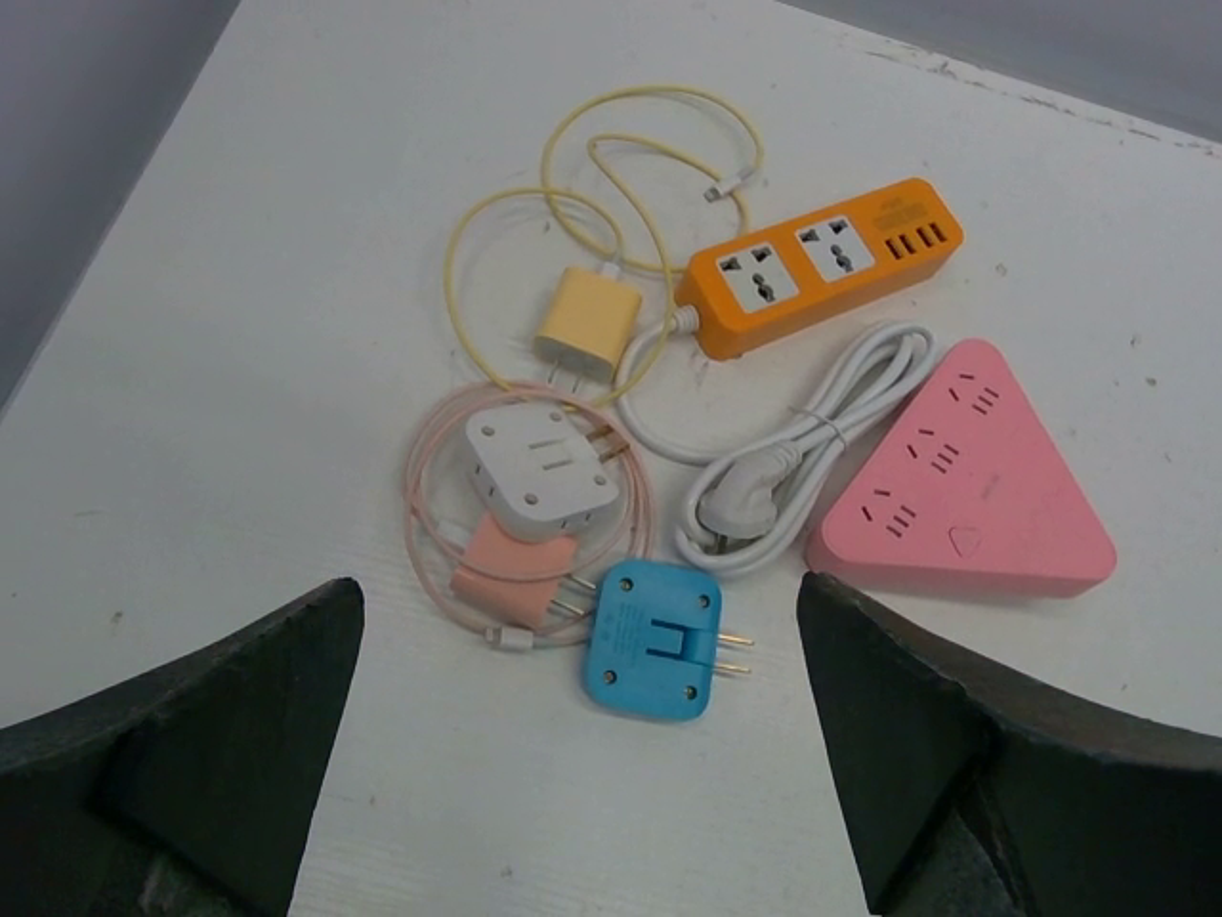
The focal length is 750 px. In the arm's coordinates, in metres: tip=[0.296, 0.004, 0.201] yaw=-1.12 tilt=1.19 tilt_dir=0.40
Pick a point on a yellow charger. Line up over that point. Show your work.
Yellow charger: at (583, 331)
Going straight down, the gripper lands at: (539, 666)
Gap right in the image: about 0.014 m
Gap up in the image: about 0.152 m
Image right, in the arm's axes = (cos(yaw), sin(yaw)) = (cos(-1.12), sin(-1.12)) = (0.436, -0.900)
Image up, in the arm's axes = (-sin(yaw), cos(yaw)) = (0.900, 0.436)
Move = gap right * image right + gap up * image up = 0.014 * (0.436, -0.900) + 0.152 * (0.900, 0.436) = (0.143, 0.054) m
New position = tip + move = (0.296, 0.004) + (0.143, 0.054) = (0.439, 0.058) m
Length of the move = sqrt(0.143^2 + 0.054^2) = 0.153 m
Lined up to begin with (within 0.02 m)? 0.153 >= 0.02, so no
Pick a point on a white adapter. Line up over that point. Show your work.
White adapter: at (543, 465)
Going straight down, the gripper lands at: (539, 666)
Gap right in the image: about -0.003 m
Gap up in the image: about 0.081 m
Image right, in the arm's axes = (cos(yaw), sin(yaw)) = (cos(-1.12), sin(-1.12)) = (0.436, -0.900)
Image up, in the arm's axes = (-sin(yaw), cos(yaw)) = (0.900, 0.436)
Move = gap right * image right + gap up * image up = -0.003 * (0.436, -0.900) + 0.081 * (0.900, 0.436) = (0.072, 0.038) m
New position = tip + move = (0.296, 0.004) + (0.072, 0.038) = (0.368, 0.042) m
Length of the move = sqrt(0.072^2 + 0.038^2) = 0.081 m
Lined up to begin with (within 0.02 m)? 0.081 >= 0.02, so no
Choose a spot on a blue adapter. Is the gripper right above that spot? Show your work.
Blue adapter: at (655, 639)
Going straight down, the gripper lands at: (539, 666)
Gap right in the image: about 0.049 m
Gap up in the image: about 0.011 m
Image right, in the arm's axes = (cos(yaw), sin(yaw)) = (cos(-1.12), sin(-1.12)) = (0.436, -0.900)
Image up, in the arm's axes = (-sin(yaw), cos(yaw)) = (0.900, 0.436)
Move = gap right * image right + gap up * image up = 0.049 * (0.436, -0.900) + 0.011 * (0.900, 0.436) = (0.031, -0.039) m
New position = tip + move = (0.296, 0.004) + (0.031, -0.039) = (0.327, -0.035) m
Length of the move = sqrt(0.031^2 + (-0.039)^2) = 0.050 m
Lined up (within 0.02 m)? 0.050 >= 0.02, so no
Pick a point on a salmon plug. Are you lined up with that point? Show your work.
Salmon plug: at (512, 570)
Going straight down, the gripper lands at: (539, 666)
Gap right in the image: about -0.013 m
Gap up in the image: about 0.037 m
Image right, in the arm's axes = (cos(yaw), sin(yaw)) = (cos(-1.12), sin(-1.12)) = (0.436, -0.900)
Image up, in the arm's axes = (-sin(yaw), cos(yaw)) = (0.900, 0.436)
Move = gap right * image right + gap up * image up = -0.013 * (0.436, -0.900) + 0.037 * (0.900, 0.436) = (0.028, 0.028) m
New position = tip + move = (0.296, 0.004) + (0.028, 0.028) = (0.324, 0.032) m
Length of the move = sqrt(0.028^2 + 0.028^2) = 0.040 m
Lined up (within 0.02 m)? 0.040 >= 0.02, so no
